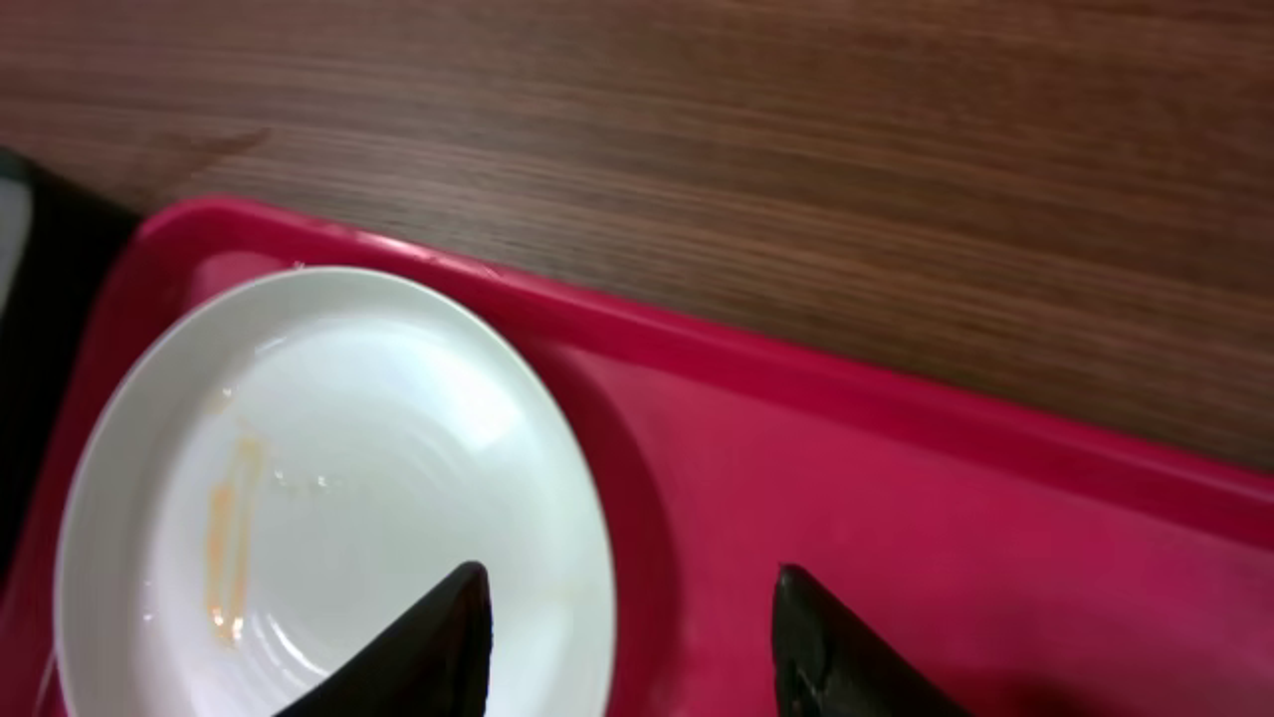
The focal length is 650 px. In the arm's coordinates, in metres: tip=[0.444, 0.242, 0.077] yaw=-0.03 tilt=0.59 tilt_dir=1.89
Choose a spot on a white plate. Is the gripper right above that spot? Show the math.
White plate: at (333, 447)
Spot straight below the gripper: (701, 519)
Gap right in the image ≈ -0.116 m
Gap up in the image ≈ 0.019 m
Image right, in the arm's axes = (cos(yaw), sin(yaw)) = (cos(-0.03), sin(-0.03)) = (1.000, -0.030)
Image up, in the arm's axes = (-sin(yaw), cos(yaw)) = (0.030, 1.000)
Move = gap right × image right + gap up × image up = -0.116 × (1.000, -0.030) + 0.019 × (0.030, 1.000) = (-0.115, 0.022) m
Goal = tip + move = (0.444, 0.242) + (-0.115, 0.022) = (0.329, 0.264) m
Distance to move = √((-0.115)² + 0.022²) = 0.117 m
Lined up (within 0.02 m)? 0.117 ≥ 0.02, so no
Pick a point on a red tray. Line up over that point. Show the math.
Red tray: at (1046, 548)
Spot straight below the gripper: (701, 519)
Gap right in the image ≈ 0.084 m
Gap up in the image ≈ -0.004 m
Image right, in the arm's axes = (cos(yaw), sin(yaw)) = (cos(-0.03), sin(-0.03)) = (1.000, -0.030)
Image up, in the arm's axes = (-sin(yaw), cos(yaw)) = (0.030, 1.000)
Move = gap right × image right + gap up × image up = 0.084 × (1.000, -0.030) + (-0.004) × (0.030, 1.000) = (0.084, -0.007) m
Goal = tip + move = (0.444, 0.242) + (0.084, -0.007) = (0.528, 0.235) m
Distance to move = √(0.084² + (-0.007)²) = 0.084 m
Lined up to begin with (within 0.02 m)? 0.084 ≥ 0.02, so no
